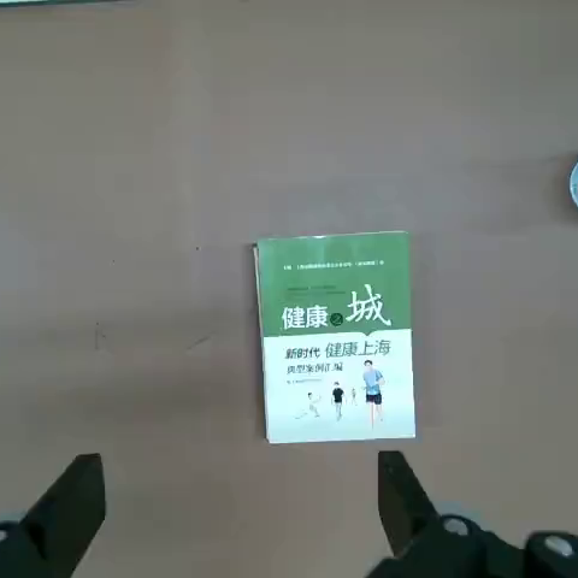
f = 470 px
range to the book (millimeters):
538
estimated width of the book (millimeters):
174
